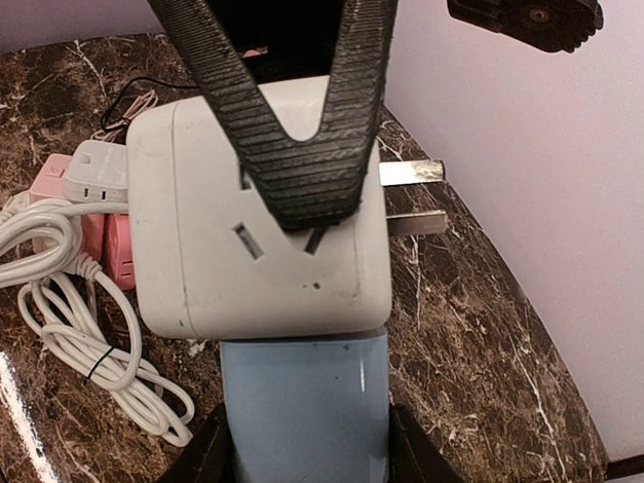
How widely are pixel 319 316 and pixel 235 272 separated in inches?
0.75

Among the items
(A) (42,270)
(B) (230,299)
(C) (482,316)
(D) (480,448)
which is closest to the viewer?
(B) (230,299)

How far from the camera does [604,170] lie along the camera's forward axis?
423 millimetres

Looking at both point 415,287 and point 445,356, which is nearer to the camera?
point 445,356

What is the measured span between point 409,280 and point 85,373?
14.15 inches

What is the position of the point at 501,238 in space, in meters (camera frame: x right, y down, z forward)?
(0.331, -0.005, 0.591)

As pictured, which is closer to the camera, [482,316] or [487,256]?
[482,316]

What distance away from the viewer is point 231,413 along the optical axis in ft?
0.247

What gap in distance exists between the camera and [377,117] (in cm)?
6.1

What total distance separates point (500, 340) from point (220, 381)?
38.9 centimetres

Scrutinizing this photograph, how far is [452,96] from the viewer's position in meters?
0.579

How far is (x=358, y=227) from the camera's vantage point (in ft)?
0.221

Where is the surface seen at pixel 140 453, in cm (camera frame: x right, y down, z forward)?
(-13.3, 15.7, 20.3)

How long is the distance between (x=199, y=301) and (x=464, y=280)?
1.549ft

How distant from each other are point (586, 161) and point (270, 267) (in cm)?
58.6

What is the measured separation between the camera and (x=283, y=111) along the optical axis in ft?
0.207

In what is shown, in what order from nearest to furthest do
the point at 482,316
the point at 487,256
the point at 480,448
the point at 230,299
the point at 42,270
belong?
the point at 230,299 < the point at 42,270 < the point at 480,448 < the point at 482,316 < the point at 487,256

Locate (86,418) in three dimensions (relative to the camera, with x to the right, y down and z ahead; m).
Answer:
(-0.173, 0.131, 0.196)

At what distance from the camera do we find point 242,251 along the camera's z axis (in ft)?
0.227

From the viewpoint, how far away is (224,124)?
0.204ft

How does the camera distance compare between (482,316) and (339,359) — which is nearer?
(339,359)

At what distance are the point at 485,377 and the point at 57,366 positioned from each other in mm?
466

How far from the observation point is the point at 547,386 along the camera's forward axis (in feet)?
1.498
